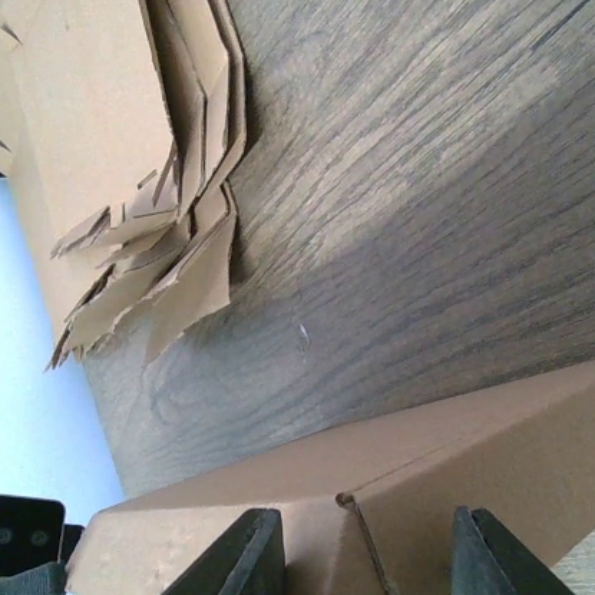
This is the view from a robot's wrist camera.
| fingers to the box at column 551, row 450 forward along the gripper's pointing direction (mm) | 28 |
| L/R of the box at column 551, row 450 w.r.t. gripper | right |
